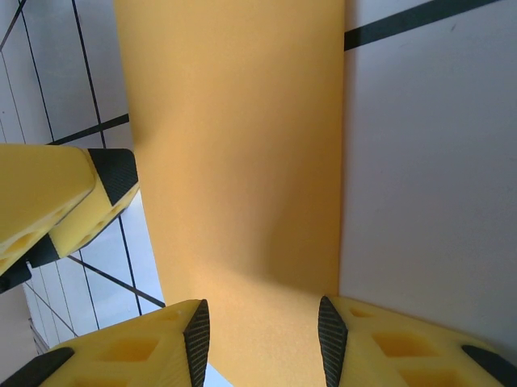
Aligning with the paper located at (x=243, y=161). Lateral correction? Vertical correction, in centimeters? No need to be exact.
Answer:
left by 1 cm, up by 4 cm
